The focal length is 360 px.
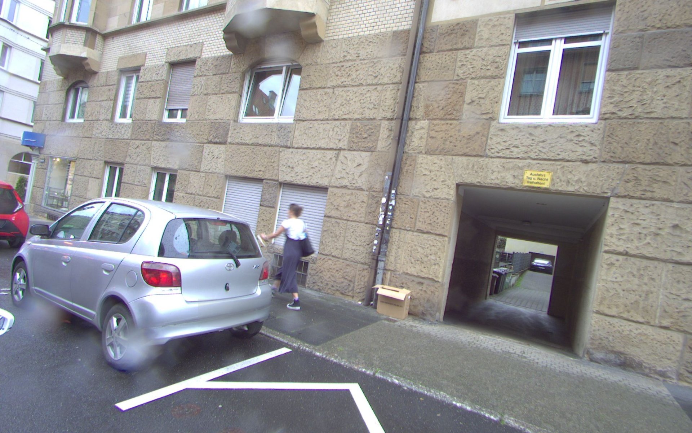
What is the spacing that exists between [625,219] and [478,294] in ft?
27.1

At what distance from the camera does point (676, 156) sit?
4.74 meters

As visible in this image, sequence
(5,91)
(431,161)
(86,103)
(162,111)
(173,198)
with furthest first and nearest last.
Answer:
(5,91) → (86,103) → (162,111) → (173,198) → (431,161)

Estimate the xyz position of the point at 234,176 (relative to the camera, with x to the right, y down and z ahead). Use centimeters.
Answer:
(-289, -122, 909)

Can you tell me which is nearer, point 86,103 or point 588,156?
point 588,156

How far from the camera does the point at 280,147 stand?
832cm

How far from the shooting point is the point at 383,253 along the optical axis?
261 inches

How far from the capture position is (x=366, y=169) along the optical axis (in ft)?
23.3

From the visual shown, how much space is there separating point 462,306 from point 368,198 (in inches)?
221

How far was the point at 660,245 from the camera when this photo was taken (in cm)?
475

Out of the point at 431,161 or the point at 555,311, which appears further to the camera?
the point at 555,311

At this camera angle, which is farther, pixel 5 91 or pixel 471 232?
pixel 5 91

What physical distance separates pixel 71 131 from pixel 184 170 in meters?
7.58

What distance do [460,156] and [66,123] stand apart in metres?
16.1

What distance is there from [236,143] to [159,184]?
3920 millimetres

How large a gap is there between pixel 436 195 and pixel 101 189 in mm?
12020

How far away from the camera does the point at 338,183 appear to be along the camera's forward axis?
24.3ft

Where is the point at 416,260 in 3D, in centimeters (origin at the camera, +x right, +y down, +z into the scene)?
(125, 60, 645)

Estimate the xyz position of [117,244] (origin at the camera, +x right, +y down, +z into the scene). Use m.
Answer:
(-2.51, 0.19, 3.88)

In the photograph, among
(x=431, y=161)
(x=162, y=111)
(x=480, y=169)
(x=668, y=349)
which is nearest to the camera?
(x=668, y=349)

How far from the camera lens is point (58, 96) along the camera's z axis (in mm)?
14930

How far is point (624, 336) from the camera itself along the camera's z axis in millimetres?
4850

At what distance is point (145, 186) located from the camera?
11066 millimetres
